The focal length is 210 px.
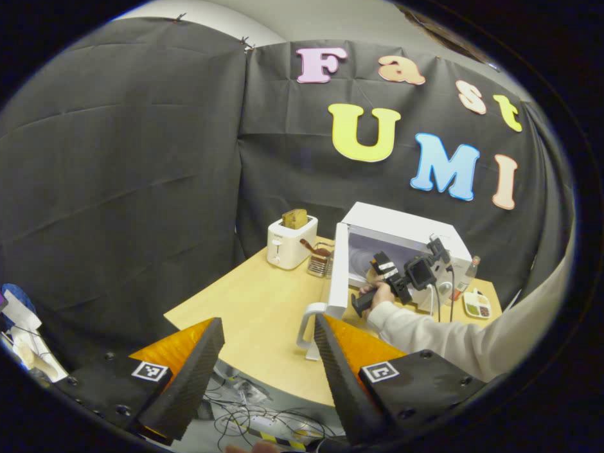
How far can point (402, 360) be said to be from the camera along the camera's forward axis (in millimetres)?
68

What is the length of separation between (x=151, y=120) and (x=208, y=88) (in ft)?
1.182

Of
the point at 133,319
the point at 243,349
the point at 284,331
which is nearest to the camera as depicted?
the point at 243,349

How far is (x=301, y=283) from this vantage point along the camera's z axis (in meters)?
0.717

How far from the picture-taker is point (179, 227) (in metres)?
0.819

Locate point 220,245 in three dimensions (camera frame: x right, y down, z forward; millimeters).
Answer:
(-454, 119, 1073)

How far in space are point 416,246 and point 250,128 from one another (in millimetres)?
992

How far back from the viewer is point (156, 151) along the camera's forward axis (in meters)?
0.622

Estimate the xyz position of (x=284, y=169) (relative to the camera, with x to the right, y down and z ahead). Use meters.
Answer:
(-0.088, -0.341, 1.049)

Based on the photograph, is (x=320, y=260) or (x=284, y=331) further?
(x=320, y=260)

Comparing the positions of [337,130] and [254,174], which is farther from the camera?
[254,174]

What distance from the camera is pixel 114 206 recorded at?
52.1 cm

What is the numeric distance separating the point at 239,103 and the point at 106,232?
0.972 metres

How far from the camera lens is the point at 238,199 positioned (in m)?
1.142

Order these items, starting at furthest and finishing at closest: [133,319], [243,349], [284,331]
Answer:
[133,319]
[284,331]
[243,349]

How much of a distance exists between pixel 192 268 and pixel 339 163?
0.970 m

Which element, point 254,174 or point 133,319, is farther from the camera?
point 254,174

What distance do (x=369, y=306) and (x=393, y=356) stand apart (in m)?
0.363

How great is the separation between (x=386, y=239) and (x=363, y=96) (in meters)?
0.828

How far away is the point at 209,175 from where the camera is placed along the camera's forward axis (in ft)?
2.924

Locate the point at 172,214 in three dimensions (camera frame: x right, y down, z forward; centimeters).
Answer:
(-56.6, -6.4, 77.2)

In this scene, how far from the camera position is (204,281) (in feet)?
3.353

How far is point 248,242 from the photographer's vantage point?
1252mm
